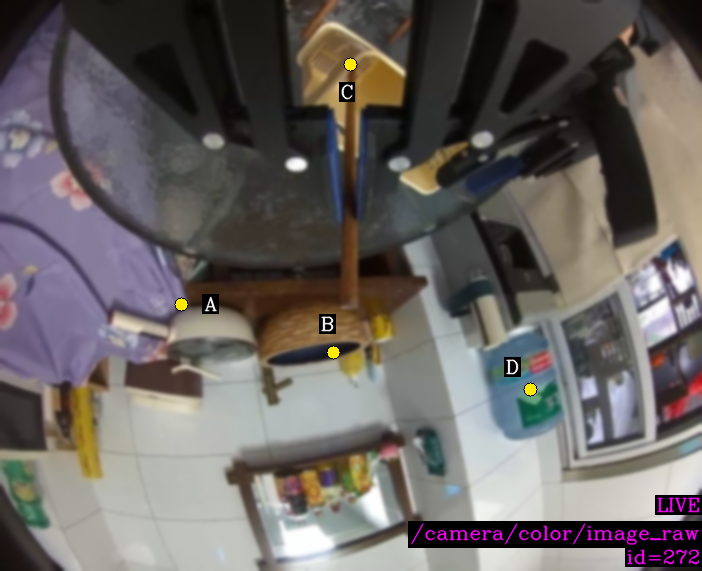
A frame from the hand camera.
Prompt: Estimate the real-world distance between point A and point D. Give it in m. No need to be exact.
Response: 1.15 meters

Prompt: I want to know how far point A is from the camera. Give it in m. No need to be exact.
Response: 0.64 meters

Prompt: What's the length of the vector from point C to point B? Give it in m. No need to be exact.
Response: 1.02 meters

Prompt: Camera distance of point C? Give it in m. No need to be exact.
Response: 0.12 meters

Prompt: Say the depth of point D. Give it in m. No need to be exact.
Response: 0.75 meters

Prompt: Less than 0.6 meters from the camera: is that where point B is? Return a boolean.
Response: False

